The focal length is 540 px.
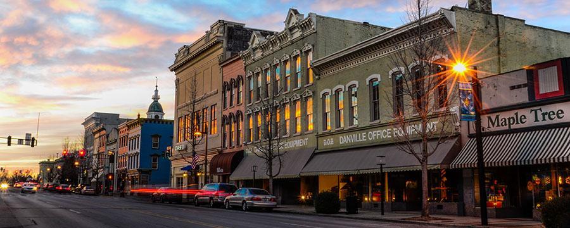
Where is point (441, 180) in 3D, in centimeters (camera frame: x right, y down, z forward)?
(763, 325, 2611)

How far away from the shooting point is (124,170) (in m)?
79.4

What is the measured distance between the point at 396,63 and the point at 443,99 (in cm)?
298

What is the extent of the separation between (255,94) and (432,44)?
2186 cm

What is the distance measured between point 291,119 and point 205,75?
17.4 m

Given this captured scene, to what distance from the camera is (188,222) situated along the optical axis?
19391 mm

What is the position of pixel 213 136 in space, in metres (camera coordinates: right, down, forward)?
(-6.80, 2.13, 50.75)

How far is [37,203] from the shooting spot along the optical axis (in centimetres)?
3603

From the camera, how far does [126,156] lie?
79000 mm

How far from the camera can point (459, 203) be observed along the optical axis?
2448cm

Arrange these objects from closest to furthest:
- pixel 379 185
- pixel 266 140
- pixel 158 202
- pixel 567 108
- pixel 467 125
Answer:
pixel 567 108 → pixel 467 125 → pixel 379 185 → pixel 266 140 → pixel 158 202

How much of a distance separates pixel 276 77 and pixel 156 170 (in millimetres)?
38266

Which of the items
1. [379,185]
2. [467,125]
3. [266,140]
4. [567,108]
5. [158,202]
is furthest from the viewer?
[158,202]

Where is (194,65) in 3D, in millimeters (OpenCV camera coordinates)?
(-9603, -5119, 56656)

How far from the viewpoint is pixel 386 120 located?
2912 cm

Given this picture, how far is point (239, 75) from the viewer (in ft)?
155

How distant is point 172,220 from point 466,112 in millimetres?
11905

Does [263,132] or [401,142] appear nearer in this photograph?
[401,142]

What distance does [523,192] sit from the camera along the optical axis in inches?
916

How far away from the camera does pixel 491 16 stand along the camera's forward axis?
88.5 feet

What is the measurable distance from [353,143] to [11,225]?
19105mm

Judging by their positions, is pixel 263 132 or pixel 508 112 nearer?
pixel 508 112

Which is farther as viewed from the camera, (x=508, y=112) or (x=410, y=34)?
(x=410, y=34)
